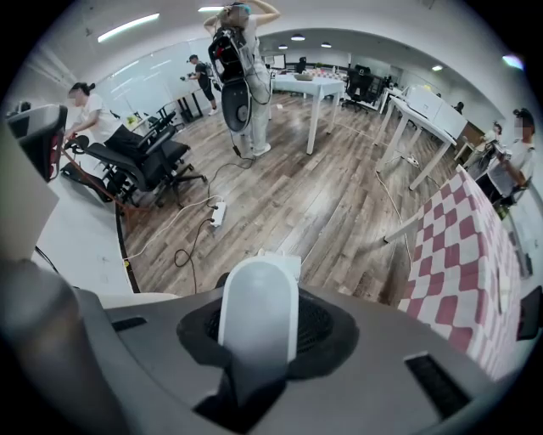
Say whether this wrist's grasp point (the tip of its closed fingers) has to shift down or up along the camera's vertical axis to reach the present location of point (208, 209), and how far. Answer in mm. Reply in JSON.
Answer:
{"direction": "up", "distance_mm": 169}

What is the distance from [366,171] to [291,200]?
0.96m

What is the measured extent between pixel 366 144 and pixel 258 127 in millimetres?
1544

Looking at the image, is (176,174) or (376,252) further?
(176,174)

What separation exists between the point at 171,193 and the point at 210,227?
0.85 m

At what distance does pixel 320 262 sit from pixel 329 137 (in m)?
1.71

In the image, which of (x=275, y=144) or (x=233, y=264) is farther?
(x=275, y=144)

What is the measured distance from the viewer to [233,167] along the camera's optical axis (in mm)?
1382

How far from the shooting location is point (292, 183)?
117.6 cm

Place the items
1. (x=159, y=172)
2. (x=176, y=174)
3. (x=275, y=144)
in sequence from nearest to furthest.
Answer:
1. (x=159, y=172)
2. (x=176, y=174)
3. (x=275, y=144)

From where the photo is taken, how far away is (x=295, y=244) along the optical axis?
91.0cm

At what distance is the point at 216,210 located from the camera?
1.08m

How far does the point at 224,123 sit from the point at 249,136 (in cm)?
99.8

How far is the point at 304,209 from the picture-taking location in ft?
3.40

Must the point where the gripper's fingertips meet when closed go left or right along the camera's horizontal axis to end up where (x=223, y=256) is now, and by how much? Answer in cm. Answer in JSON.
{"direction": "left", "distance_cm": 34.6}

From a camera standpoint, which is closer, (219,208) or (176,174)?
(219,208)

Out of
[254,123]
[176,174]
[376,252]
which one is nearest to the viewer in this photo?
[376,252]

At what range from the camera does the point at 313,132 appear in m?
1.13

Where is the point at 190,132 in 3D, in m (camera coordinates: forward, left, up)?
(2.237, 1.769, 1.983)

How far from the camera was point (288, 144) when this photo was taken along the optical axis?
150.5 cm

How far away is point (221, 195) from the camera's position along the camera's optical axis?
47.21 inches

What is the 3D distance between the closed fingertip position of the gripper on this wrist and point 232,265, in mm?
861

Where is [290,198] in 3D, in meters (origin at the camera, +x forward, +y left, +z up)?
(1.100, -0.175, 0.203)

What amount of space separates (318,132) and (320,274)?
1881 mm

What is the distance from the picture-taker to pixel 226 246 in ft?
3.13

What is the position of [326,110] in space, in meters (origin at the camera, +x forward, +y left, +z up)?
(2.055, -1.157, 2.298)

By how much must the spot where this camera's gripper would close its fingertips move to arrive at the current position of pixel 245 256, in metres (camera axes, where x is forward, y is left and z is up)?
(0.798, 0.172, -0.196)
